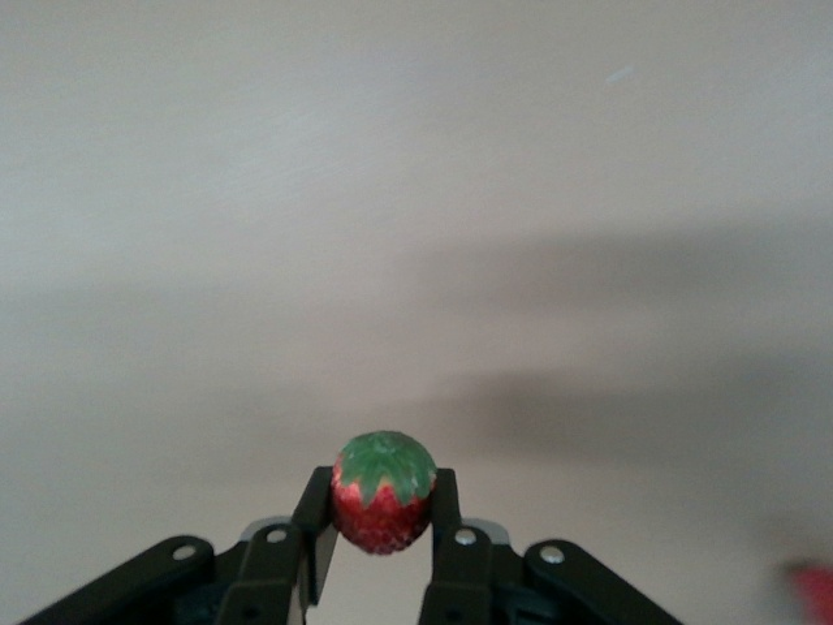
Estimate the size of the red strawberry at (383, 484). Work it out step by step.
Physical size ≈ 3.2 cm
Endpoints: (383, 431), (383, 554)
Apparent size = 554 − 431 = 123 px
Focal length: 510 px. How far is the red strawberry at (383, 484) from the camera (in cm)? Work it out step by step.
Distance = focal length × physical size ÷ apparent size = 510 × 3.2 ÷ 123 = 13.3 cm
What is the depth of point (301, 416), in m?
0.257
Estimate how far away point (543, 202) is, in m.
0.218
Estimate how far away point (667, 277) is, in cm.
21.8
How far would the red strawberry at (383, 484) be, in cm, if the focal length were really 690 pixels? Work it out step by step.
Distance = focal length × physical size ÷ apparent size = 690 × 3.2 ÷ 123 = 18.0 cm
